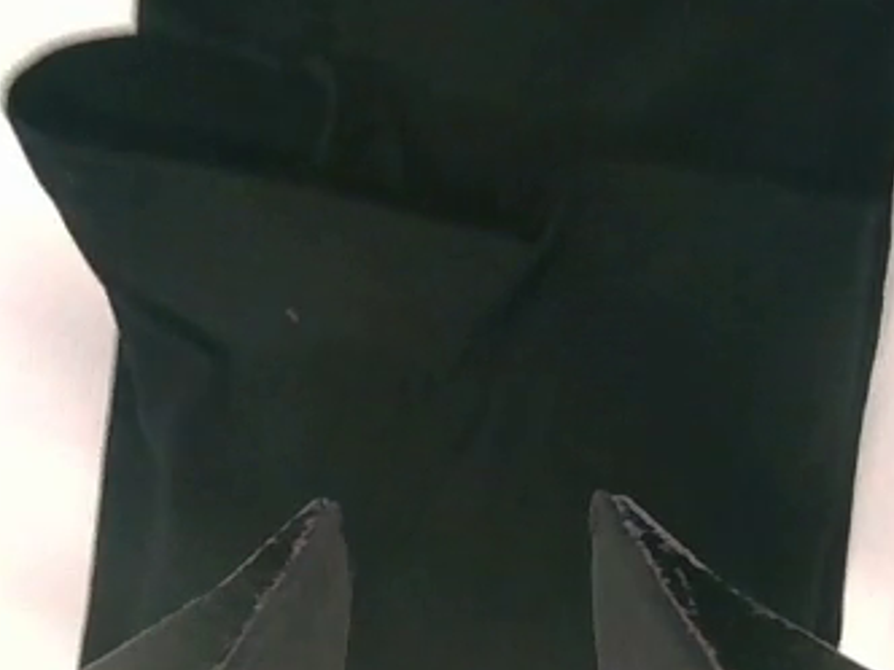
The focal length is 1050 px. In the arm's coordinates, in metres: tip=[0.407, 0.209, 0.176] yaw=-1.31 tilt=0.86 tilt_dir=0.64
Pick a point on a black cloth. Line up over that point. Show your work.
Black cloth: pixel (502, 275)
Where the gripper would land: (691, 411)
Error right in the image ≈ -0.049 m
Error up in the image ≈ 0.037 m
Image right, in the arm's axes = (cos(yaw), sin(yaw)) = (cos(-1.31), sin(-1.31)) = (0.258, -0.966)
Image up, in the arm's axes = (-sin(yaw), cos(yaw)) = (0.966, 0.258)
Move = error right * image right + error up * image up = -0.049 * (0.258, -0.966) + 0.037 * (0.966, 0.258) = (0.023, 0.057) m
Target = tip + move = (0.407, 0.209) + (0.023, 0.057) = (0.430, 0.266) m
Length of the move = sqrt(0.023^2 + 0.057^2) = 0.061 m
Lined up before the move (within 0.02 m)? 0.061 >= 0.02, so no
